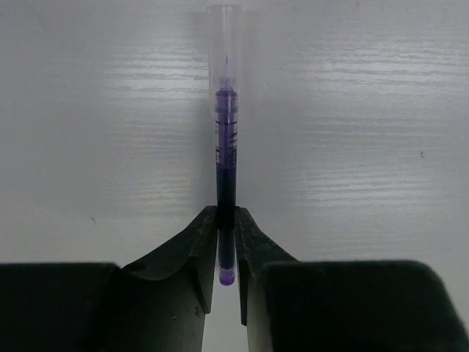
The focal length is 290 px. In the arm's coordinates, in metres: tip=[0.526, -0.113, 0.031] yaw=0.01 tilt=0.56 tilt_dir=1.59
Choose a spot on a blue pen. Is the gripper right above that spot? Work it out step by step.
Blue pen: pixel (223, 16)
Spot straight below the gripper: (225, 211)
Offset right in the image ≈ 0.001 m
Offset up in the image ≈ 0.090 m
Image right, in the arm's axes = (cos(yaw), sin(yaw)) = (cos(0.01), sin(0.01)) = (1.000, 0.010)
Image up, in the arm's axes = (-sin(yaw), cos(yaw)) = (-0.010, 1.000)
Move = offset right × image right + offset up × image up = 0.001 × (1.000, 0.010) + 0.090 × (-0.010, 1.000) = (0.000, 0.090) m
Goal = tip + move = (0.526, -0.113) + (0.000, 0.090) = (0.526, -0.023) m
Length of the move = √(0.000² + 0.090²) = 0.090 m
Lined up (within 0.02 m)? 0.090 ≥ 0.02, so no
